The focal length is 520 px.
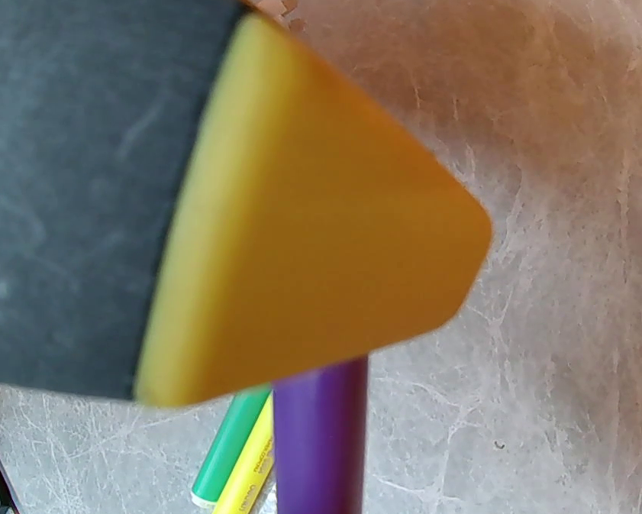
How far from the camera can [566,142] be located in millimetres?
211

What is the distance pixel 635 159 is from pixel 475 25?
4.41 inches

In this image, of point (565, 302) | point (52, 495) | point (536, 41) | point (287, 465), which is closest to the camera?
point (287, 465)

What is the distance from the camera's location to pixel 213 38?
1.49 inches

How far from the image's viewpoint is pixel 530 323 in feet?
0.65

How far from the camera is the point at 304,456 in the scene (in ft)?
0.23

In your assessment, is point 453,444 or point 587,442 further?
point 453,444

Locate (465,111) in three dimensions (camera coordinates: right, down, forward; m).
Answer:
(0.070, -0.071, 0.235)

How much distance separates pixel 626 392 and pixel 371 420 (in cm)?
10.9

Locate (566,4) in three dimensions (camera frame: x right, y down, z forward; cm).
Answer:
(13.5, -14.1, 23.0)

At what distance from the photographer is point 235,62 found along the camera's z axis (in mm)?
38

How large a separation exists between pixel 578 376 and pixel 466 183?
0.10 meters

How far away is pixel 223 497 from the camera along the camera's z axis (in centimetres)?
21.1

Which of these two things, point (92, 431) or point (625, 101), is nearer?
point (625, 101)

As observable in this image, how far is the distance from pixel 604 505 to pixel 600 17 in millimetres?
238

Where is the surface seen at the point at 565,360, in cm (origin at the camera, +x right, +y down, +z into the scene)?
(9.9, 4.0, 18.6)

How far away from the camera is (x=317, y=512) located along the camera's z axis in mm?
70

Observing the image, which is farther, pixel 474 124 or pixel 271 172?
pixel 474 124

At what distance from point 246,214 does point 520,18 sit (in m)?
0.26

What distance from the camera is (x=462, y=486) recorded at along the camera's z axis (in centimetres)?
18.7

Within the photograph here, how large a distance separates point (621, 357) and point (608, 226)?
0.06m

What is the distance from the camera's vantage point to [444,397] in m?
0.20

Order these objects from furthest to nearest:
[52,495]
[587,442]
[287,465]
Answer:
1. [52,495]
2. [587,442]
3. [287,465]
